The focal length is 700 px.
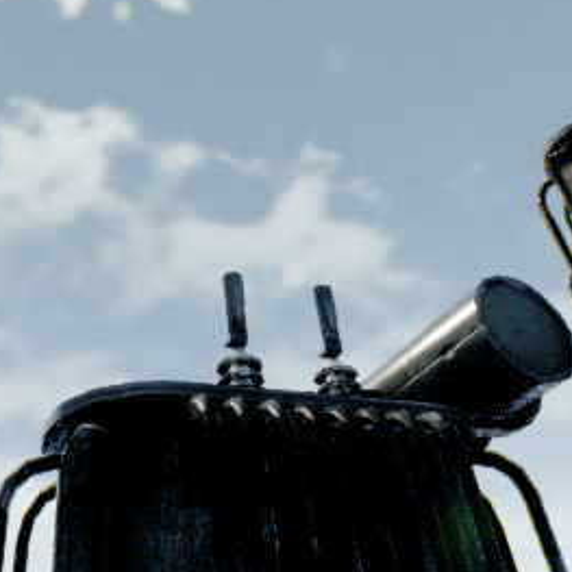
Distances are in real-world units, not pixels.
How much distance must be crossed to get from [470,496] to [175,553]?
1541 mm

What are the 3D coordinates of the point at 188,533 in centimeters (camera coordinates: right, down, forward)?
(-53, 119, 385)

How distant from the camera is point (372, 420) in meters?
4.17

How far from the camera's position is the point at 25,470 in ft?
13.5

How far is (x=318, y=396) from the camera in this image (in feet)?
14.6

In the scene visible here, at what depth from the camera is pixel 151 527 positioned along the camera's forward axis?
3811mm

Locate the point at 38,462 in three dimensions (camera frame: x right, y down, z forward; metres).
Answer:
(-1.44, 0.97, 4.15)

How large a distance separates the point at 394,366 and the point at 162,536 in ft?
9.02

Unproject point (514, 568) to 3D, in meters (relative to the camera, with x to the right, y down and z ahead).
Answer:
(1.42, 1.73, 5.32)

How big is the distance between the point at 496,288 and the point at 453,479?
1.43m

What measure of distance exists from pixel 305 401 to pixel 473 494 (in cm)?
97

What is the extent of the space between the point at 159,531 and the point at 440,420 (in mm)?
1666

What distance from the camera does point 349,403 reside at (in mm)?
4534

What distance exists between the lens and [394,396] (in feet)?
19.6

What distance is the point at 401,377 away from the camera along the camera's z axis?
5.91 m

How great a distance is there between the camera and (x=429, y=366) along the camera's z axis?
18.4 feet

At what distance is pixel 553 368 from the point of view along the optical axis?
17.4ft
